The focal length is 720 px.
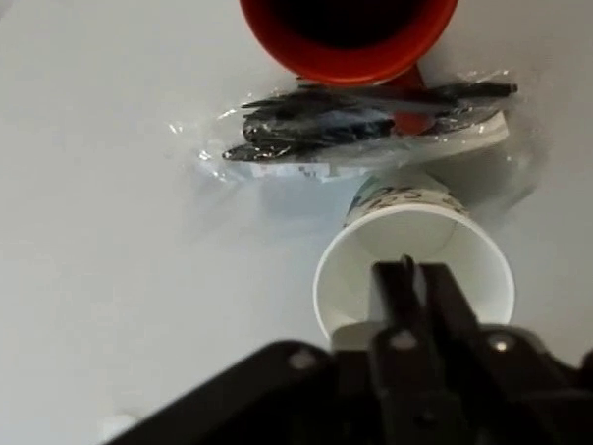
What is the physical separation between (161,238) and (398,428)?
1.200ft

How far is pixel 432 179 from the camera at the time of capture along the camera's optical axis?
15.21 inches

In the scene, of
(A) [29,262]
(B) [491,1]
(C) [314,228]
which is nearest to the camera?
(B) [491,1]

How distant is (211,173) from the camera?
0.429 m

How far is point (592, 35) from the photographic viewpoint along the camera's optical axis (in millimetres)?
382

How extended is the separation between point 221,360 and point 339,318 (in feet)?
0.504

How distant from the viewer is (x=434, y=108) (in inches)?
14.46

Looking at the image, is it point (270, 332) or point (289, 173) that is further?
point (270, 332)

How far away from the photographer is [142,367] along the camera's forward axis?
0.486 m

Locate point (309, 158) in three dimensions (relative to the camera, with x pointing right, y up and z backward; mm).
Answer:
(7, 35, -401)

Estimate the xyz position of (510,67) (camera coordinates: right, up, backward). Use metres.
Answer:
(0.114, 0.083, -0.391)

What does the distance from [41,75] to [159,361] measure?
0.653ft

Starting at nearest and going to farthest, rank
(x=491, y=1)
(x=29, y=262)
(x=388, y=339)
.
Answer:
(x=388, y=339), (x=491, y=1), (x=29, y=262)

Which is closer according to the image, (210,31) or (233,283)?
(210,31)

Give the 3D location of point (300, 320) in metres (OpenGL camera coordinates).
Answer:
(0.003, -0.063, -0.459)

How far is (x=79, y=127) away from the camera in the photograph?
0.427m

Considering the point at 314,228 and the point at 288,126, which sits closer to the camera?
the point at 288,126

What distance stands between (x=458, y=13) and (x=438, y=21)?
4.33 inches

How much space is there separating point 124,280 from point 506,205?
0.241m

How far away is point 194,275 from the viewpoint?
1.493ft

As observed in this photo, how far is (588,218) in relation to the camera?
41.7cm

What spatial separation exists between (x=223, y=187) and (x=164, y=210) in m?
0.041

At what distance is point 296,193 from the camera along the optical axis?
1.402 ft
